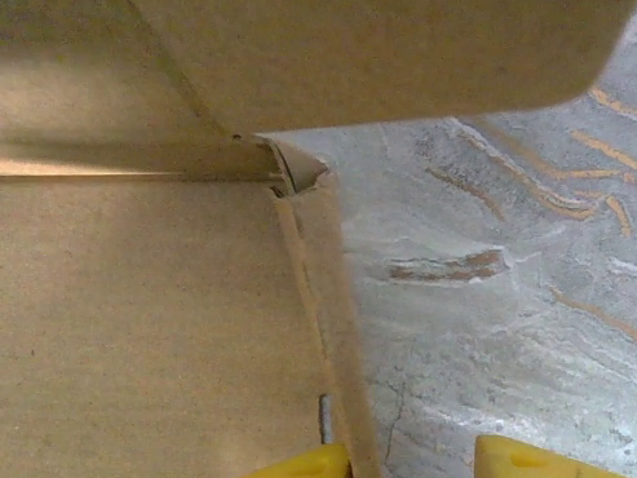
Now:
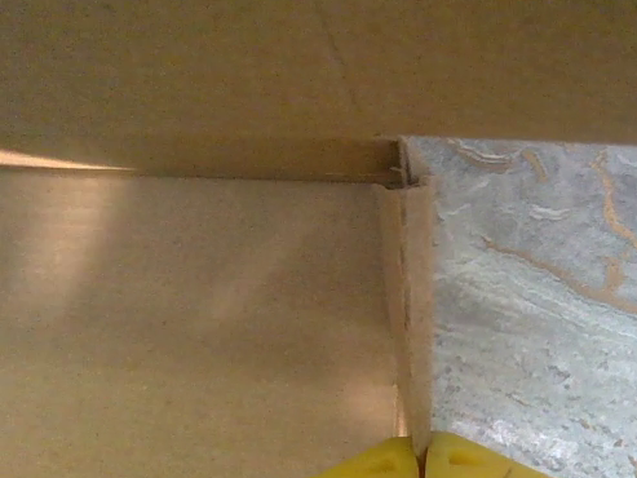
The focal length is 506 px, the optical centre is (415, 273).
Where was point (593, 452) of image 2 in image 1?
out of view
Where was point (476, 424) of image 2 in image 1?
out of view
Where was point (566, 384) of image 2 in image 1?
[627, 449]
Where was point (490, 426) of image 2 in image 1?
out of view
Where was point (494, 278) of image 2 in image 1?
[560, 334]
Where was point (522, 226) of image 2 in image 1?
[598, 280]
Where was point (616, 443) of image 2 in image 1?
out of view
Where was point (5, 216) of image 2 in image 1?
out of view
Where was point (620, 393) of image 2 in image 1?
out of view
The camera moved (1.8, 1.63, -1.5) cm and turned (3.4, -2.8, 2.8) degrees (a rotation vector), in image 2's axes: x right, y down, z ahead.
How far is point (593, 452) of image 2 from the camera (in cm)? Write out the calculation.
Match in image 1: out of view, so can't triangulate
Depth ≈ 12.4 cm
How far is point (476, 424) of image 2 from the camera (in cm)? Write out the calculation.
Match in image 1: out of view, so can't triangulate
Depth ≈ 12.7 cm
